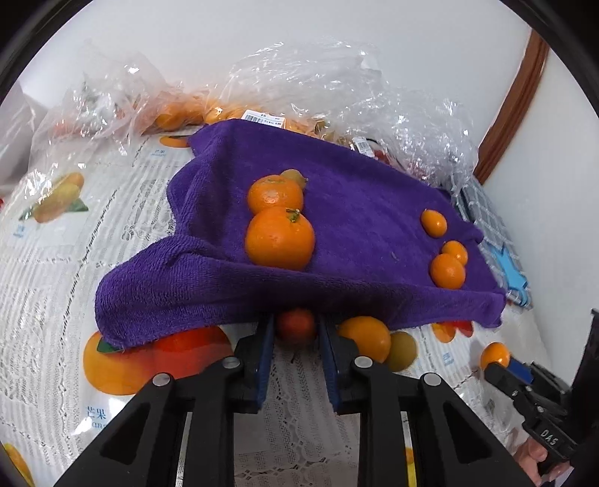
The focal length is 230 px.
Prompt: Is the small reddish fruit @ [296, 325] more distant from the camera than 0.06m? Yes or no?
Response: yes

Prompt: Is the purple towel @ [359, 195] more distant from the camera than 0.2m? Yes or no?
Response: yes

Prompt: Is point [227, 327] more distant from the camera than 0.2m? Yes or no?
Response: no

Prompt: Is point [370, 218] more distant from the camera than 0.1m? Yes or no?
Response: yes

